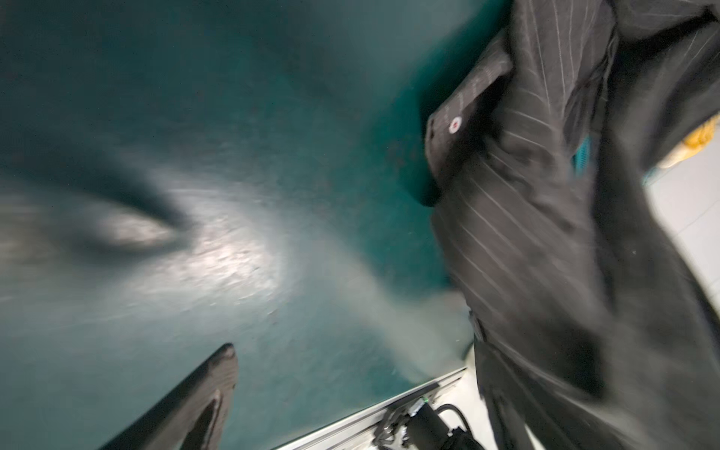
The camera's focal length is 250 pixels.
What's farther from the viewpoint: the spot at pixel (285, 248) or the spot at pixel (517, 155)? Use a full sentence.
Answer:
Between the spot at pixel (285, 248) and the spot at pixel (517, 155), the object deeper in the scene is the spot at pixel (517, 155).
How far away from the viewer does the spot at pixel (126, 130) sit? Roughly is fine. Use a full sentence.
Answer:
Seen from the camera, the spot at pixel (126, 130) lies at a depth of 80 mm.
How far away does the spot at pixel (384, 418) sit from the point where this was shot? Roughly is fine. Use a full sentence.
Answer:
Along the camera's viewing axis, the spot at pixel (384, 418) is 377 mm out.
